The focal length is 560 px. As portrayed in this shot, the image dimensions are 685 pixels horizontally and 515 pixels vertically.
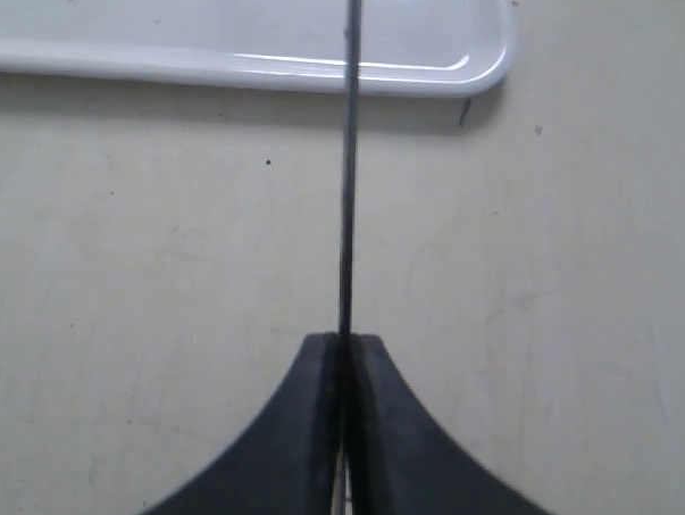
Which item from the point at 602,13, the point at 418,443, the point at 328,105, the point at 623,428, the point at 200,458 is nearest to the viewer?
the point at 418,443

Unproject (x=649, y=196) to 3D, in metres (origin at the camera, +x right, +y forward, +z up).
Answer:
(0.126, 0.231, 0.025)

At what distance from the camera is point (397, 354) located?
198mm

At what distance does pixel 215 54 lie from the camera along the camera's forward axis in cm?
22.1

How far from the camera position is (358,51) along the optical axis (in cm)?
22.7

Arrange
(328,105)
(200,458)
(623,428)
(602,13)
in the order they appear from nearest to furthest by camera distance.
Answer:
(200,458) → (623,428) → (328,105) → (602,13)

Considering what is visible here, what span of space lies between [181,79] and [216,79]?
0.044 ft

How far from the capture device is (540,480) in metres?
0.192

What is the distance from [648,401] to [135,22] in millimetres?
242

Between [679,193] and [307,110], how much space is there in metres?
0.158

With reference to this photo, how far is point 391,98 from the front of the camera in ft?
0.750

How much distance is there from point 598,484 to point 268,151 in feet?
0.540

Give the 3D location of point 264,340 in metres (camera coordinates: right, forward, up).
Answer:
(-0.027, 0.193, -0.028)

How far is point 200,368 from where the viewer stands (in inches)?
7.39

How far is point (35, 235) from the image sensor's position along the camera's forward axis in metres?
0.193

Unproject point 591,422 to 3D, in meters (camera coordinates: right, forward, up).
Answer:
(0.087, 0.200, -0.057)

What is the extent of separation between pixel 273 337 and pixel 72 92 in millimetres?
121

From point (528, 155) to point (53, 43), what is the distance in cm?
19.3

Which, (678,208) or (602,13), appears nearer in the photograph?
(678,208)

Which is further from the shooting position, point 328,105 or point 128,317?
point 328,105

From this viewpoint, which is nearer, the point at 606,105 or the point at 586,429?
the point at 586,429

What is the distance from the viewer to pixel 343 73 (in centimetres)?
22.3

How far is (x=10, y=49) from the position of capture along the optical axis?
207 millimetres
